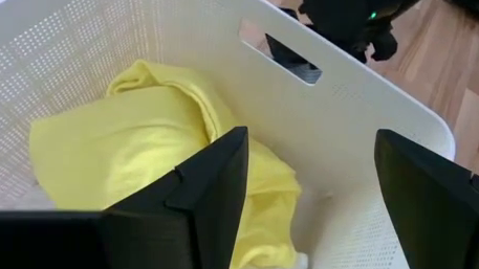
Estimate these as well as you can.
**Question:** To point the jaws dead-on at the basket seen at (132, 3), how much should they move horizontally and vertically in the end effector's frame?
[A] right 148 millimeters and down 25 millimeters
[B] left 148 millimeters and up 25 millimeters
[C] right 148 millimeters and up 25 millimeters
[D] left 148 millimeters and down 25 millimeters
**Answer:** B

**Question:** Must the end effector translate rightward to align with the yellow cloth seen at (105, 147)?
[A] No
[B] Yes
**Answer:** A

**Question:** How far in the gripper's pointing direction does the yellow cloth lie beyond the fingertips?
[A] 448 millimeters
[B] 126 millimeters
[C] 237 millimeters
**Answer:** B

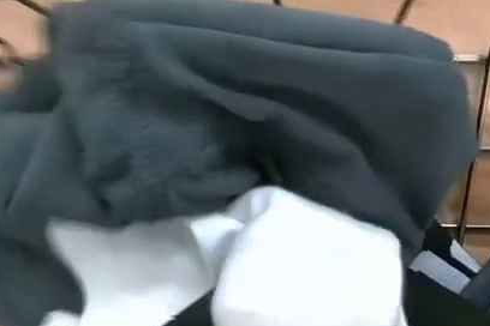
**Question:** To point the jaws dead-on at the dark grey garment seen at (161, 143), how much should they move horizontally and vertically in the end effector's frame?
[A] right 44 millimeters and down 38 millimeters
[B] left 44 millimeters and down 38 millimeters
[C] right 44 millimeters and up 38 millimeters
[D] left 44 millimeters and up 38 millimeters
**Answer:** D

**Question:** How far in the gripper's pointing direction does the dark grey garment seen at (161, 143) lie beyond the fingertips in mm?
**Answer:** 5 millimeters.

